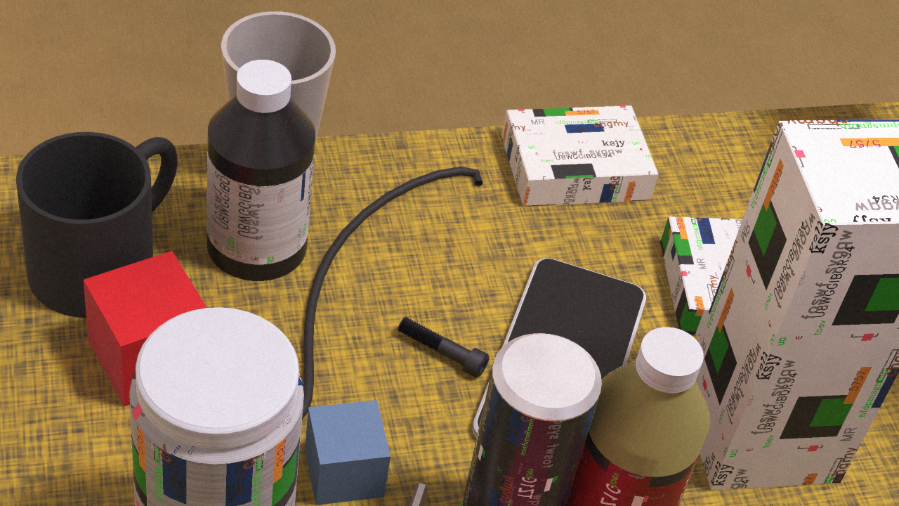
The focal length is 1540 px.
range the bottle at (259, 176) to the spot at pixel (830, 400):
335 mm
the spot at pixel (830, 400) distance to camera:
815 mm
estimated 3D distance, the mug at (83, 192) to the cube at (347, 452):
243 mm
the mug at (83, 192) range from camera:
919 mm
